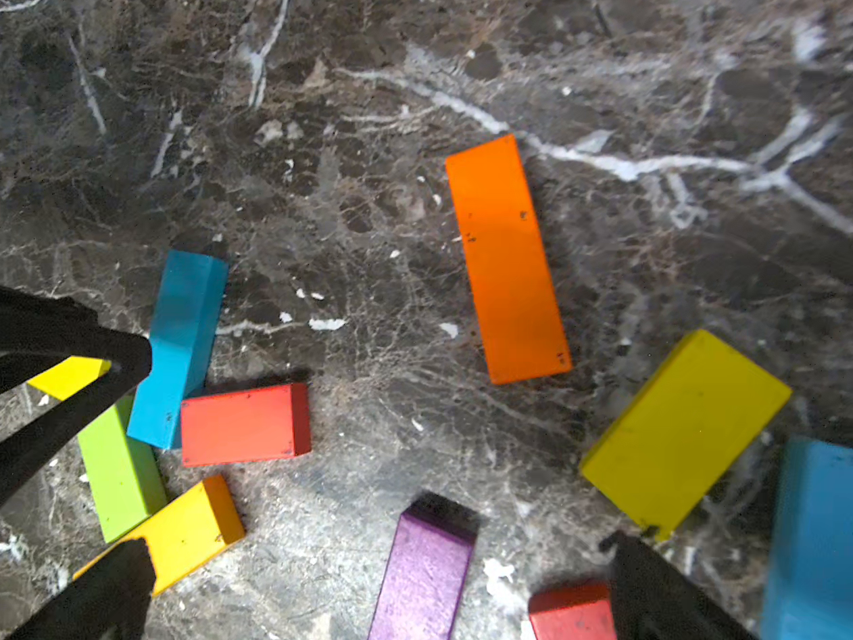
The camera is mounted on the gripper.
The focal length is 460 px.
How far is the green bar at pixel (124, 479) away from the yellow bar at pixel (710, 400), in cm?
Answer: Around 24.9 cm.
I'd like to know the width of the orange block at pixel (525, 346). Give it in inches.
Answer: Around 1.1 in.
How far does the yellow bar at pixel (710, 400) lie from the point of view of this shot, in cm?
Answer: Around 14.6 cm.
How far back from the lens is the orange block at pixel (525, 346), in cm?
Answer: Around 16.8 cm.
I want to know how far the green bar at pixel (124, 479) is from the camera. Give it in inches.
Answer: Around 8.8 in.
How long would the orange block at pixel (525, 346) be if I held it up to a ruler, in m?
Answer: Around 0.088 m.
